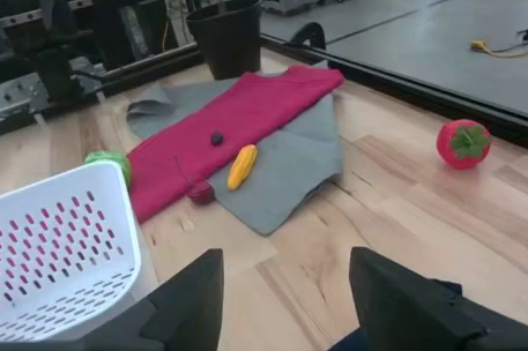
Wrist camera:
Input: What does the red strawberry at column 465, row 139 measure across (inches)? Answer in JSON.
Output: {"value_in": 1.5}
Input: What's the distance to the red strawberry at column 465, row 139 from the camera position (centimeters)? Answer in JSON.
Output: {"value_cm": 29.3}
